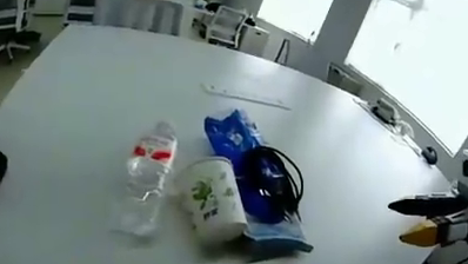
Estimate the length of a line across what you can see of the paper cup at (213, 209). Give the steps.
Physical size ≈ 9.2 cm
Opposite edges: (200, 160), (222, 242)
Apparent size = √((222 - 200)² + (242 - 160)²) = 85 px
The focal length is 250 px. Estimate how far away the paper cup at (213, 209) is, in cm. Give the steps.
Depth = focal length · physical size / apparent size = 250 · 9.2 / 85 = 27.1 cm
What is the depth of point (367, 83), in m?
2.194
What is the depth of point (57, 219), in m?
0.230
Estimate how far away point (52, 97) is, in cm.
39.3
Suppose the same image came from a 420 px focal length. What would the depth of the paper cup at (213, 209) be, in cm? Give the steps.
Depth = focal length · physical size / apparent size = 420 · 9.2 / 85 = 45.5 cm
